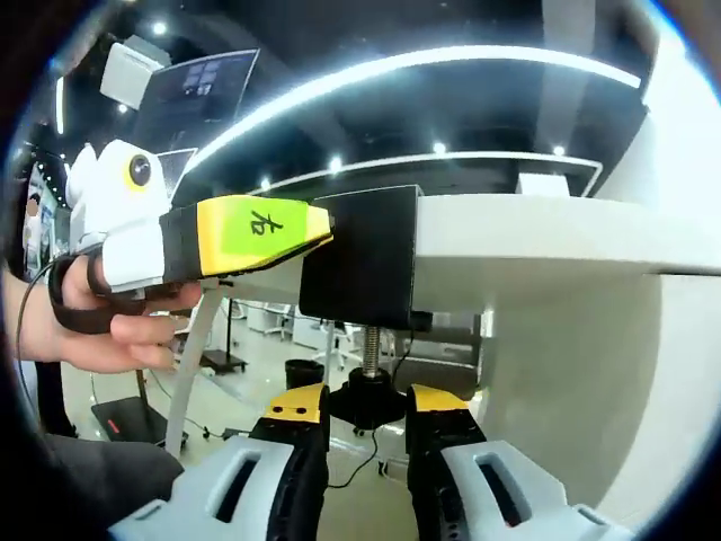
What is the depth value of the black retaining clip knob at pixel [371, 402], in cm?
Maybe 9.7 centimetres.
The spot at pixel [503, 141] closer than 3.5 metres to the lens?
Yes
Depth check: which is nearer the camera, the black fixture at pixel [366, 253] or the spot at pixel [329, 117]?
The black fixture at pixel [366, 253] is the nearer one.
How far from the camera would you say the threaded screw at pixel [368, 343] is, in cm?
About 10.2 centimetres.
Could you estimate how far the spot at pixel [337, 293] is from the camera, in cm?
I'd estimate 8.9 centimetres.
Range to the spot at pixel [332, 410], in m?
Roughly 0.101 metres from the viewpoint.
